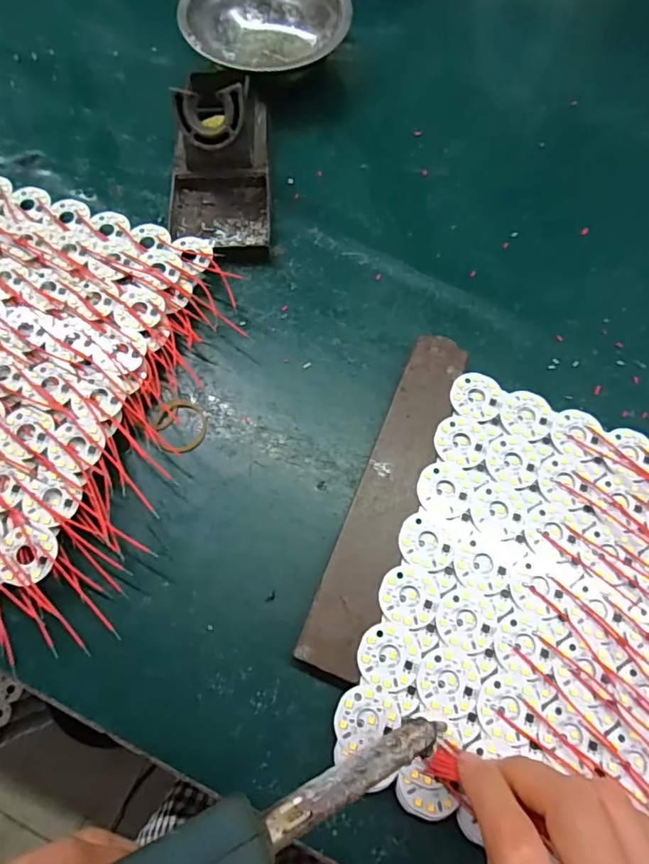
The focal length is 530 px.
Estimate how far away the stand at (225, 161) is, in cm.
36.4
